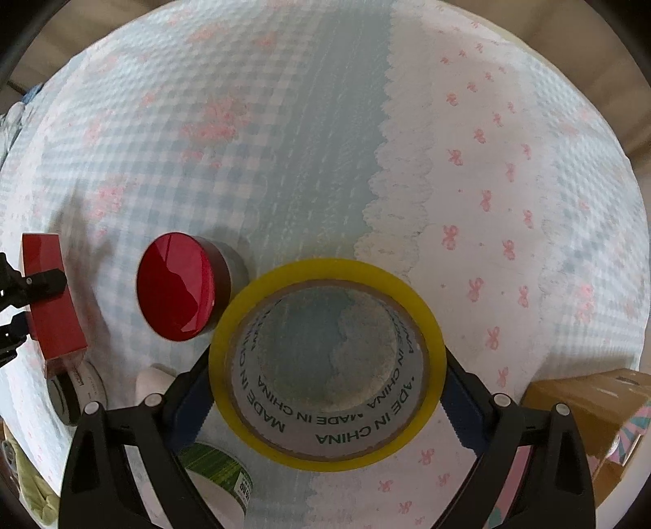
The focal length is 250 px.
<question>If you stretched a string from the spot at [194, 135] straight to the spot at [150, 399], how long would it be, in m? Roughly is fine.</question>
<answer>0.20 m.</answer>
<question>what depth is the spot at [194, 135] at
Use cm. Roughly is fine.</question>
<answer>17 cm.</answer>
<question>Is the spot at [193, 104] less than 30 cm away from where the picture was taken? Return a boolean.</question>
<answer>True</answer>
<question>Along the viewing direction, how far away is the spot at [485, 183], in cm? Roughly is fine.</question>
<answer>16 cm.</answer>
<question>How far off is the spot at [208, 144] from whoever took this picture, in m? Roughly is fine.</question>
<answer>0.17 m.</answer>
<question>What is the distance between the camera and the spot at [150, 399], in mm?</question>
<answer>64 mm.</answer>
